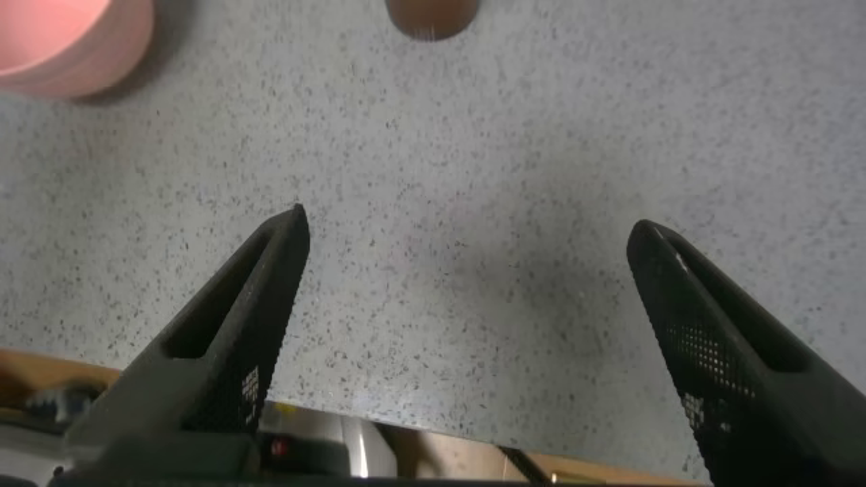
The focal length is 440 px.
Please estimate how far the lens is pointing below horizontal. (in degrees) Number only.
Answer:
82
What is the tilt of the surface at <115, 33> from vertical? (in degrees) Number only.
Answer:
9
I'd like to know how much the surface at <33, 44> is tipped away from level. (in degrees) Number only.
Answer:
9
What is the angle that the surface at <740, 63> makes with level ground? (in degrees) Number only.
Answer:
0
